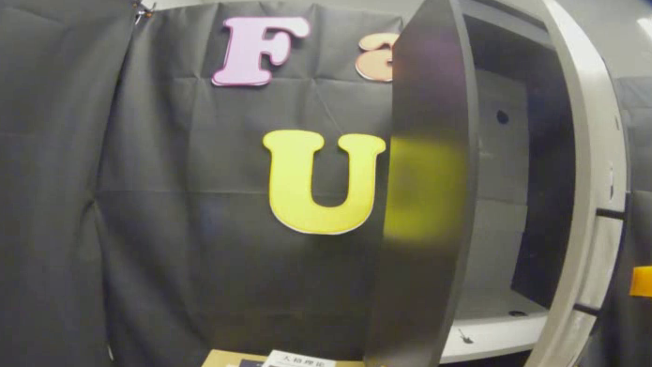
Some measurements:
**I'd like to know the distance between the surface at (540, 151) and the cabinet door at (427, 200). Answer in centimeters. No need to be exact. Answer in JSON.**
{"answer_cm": 11}

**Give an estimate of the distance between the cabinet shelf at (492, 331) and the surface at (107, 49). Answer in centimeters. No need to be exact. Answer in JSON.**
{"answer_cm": 34}

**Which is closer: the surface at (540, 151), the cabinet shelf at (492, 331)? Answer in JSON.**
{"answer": "cabinet shelf at (492, 331)"}

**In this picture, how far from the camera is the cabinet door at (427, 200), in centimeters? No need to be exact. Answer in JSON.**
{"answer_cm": 11}

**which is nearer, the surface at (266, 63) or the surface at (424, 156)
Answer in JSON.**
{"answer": "surface at (424, 156)"}

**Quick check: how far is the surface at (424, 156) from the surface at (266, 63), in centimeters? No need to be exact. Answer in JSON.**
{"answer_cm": 17}

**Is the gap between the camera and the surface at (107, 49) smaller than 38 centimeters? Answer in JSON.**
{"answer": true}

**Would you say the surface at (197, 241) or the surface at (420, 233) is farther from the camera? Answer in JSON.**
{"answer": "surface at (197, 241)"}

